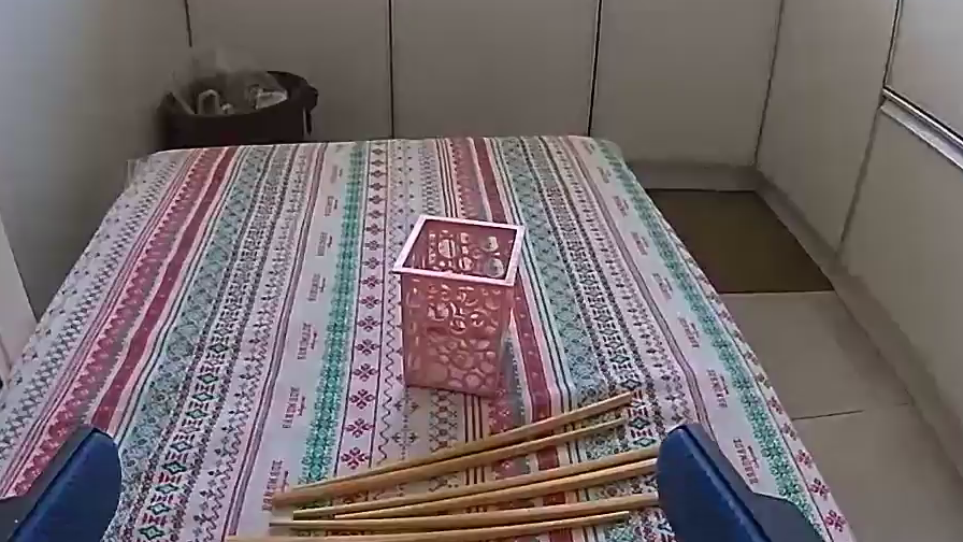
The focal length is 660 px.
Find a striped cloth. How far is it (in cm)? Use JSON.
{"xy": [221, 325], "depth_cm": 53.4}
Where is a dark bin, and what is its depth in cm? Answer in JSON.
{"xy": [287, 120], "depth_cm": 109.3}
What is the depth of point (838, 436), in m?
0.770
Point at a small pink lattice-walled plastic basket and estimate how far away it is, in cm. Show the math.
Pixel: (448, 340)
Edge pixels: (441, 387), (463, 220)
Span in pixels = sqrt((463 - 441)^2 + (387 - 220)^2) = 168 px
Real span ≈ 12.2 cm
Depth = focal length * real span / span in pixels = 660 * 12.2 / 168 = 47.9 cm
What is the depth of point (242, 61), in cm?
126.0
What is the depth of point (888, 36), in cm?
79.9
